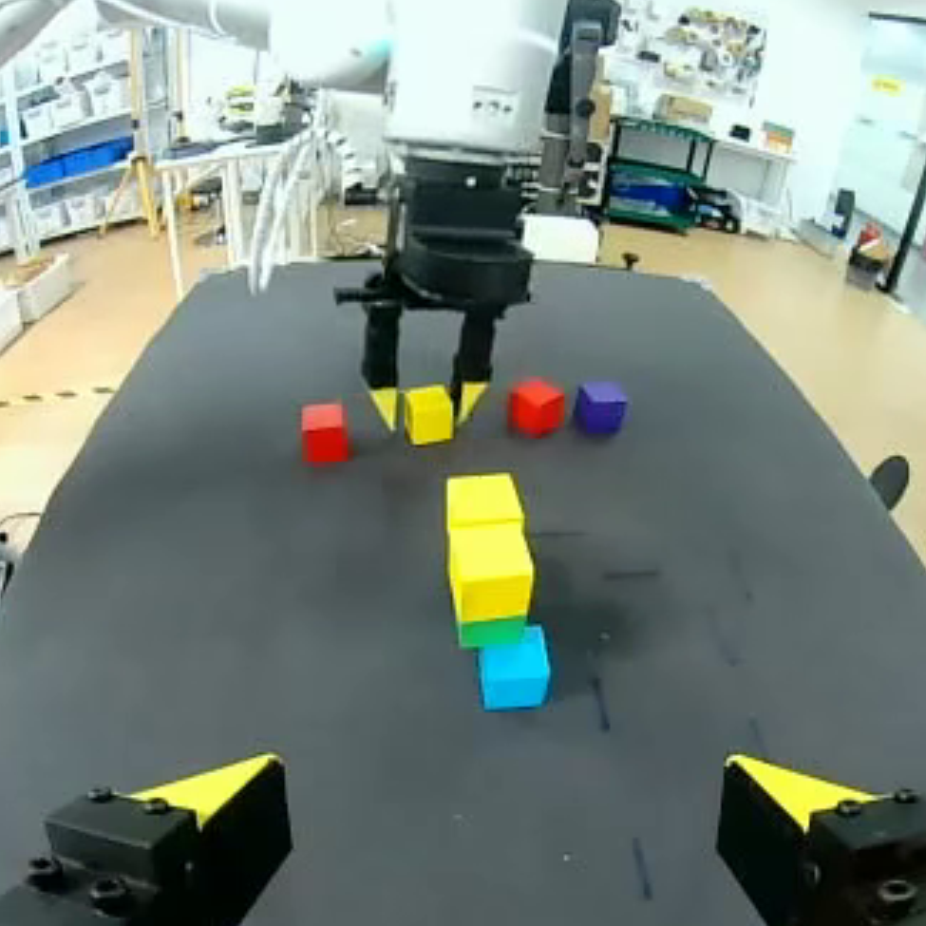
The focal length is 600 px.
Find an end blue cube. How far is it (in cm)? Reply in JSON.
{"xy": [517, 673], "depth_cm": 28.0}
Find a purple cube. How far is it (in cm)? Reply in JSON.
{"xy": [599, 397], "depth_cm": 45.2}
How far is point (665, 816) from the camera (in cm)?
26.5
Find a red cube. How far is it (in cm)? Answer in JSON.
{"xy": [537, 406], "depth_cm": 44.0}
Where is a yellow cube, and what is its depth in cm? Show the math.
Pixel: (491, 559)
Edges: (488, 529), (497, 619)
Size in the image = sqrt((497 - 488)^2 + (619 - 529)^2) = 90 px
Actual size: about 3.9 cm
Distance from the camera = focal length * actual size / size in the image = 600 * 3.9 / 90 = 26.0 cm
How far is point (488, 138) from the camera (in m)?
0.28
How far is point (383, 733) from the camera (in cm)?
28.0
